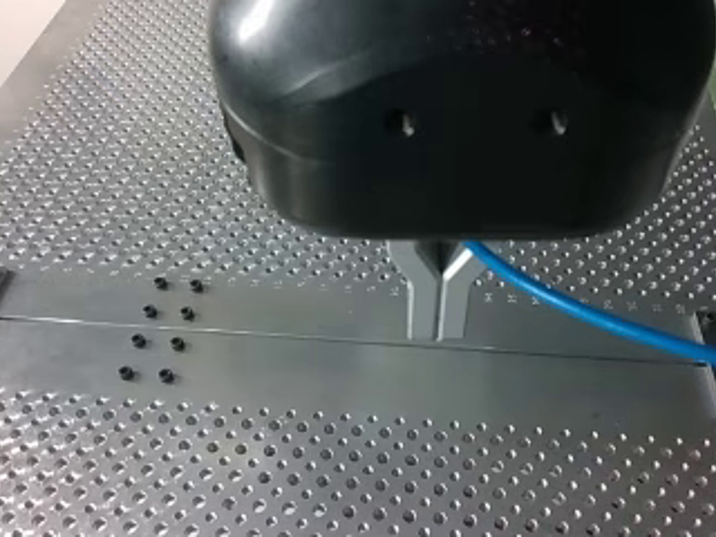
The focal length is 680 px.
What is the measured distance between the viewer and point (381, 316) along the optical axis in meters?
0.558

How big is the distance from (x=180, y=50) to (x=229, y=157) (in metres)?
0.217

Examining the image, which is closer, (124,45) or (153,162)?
(153,162)

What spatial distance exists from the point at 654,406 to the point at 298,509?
10.68 inches

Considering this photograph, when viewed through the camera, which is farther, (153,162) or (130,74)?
(130,74)

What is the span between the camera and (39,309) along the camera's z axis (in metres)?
0.566

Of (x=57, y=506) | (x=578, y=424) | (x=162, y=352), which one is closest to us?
(x=57, y=506)

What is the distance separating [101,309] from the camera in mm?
566

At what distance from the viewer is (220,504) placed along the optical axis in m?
0.452

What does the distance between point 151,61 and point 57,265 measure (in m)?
0.321

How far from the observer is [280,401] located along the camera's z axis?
50.4 cm

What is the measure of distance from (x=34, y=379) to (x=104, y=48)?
0.469 meters

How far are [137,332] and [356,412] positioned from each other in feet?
0.624

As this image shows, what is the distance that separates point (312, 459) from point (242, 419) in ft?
0.201

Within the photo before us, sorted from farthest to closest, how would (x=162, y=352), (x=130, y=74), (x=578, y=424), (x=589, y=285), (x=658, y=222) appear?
(x=130, y=74) → (x=658, y=222) → (x=589, y=285) → (x=162, y=352) → (x=578, y=424)

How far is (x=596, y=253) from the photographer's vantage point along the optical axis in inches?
23.70

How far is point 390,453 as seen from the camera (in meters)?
0.474

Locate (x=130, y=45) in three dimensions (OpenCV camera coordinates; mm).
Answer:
(-270, -265, 837)

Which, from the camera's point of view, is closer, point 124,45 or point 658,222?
point 658,222

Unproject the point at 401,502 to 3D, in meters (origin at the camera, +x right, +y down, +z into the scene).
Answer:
(0.029, 0.157, 0.451)

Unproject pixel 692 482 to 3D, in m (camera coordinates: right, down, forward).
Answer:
(0.232, 0.148, 0.459)

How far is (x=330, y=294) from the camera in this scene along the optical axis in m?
0.575

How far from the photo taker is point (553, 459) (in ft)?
1.542
